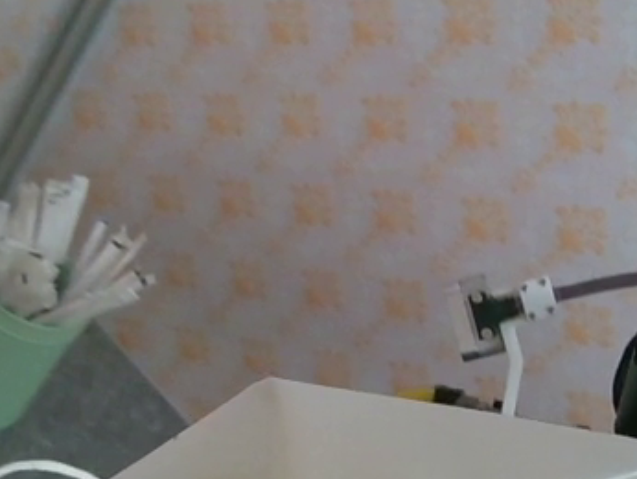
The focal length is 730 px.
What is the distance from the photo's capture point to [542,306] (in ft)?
1.119

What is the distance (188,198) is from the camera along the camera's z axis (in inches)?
33.86

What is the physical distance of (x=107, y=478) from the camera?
72.3 cm

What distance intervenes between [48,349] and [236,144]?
0.312 metres

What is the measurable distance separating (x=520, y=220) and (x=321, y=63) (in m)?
0.256

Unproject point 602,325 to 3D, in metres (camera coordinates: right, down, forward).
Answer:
(0.280, 0.084, 0.703)

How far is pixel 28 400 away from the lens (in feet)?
2.259

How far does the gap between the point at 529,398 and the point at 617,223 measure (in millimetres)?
204

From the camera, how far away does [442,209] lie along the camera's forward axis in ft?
2.422

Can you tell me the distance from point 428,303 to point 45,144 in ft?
1.721

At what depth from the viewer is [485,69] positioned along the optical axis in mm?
698

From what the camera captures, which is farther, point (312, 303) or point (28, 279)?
point (312, 303)

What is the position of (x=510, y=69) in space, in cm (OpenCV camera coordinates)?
(17.9, -15.7, 68.9)

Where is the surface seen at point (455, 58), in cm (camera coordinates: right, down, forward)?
(13.1, -17.1, 70.7)

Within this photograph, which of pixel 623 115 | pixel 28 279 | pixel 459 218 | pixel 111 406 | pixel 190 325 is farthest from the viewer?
pixel 190 325

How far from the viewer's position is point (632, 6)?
0.640m

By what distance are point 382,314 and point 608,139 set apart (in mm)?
286

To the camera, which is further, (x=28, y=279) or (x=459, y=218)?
(x=459, y=218)

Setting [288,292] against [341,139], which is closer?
[341,139]

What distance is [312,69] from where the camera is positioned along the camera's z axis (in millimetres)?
767

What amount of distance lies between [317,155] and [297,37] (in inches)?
4.74

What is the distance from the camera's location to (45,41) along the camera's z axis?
33.79 inches

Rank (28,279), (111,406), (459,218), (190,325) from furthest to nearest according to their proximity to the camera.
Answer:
(190,325), (111,406), (459,218), (28,279)
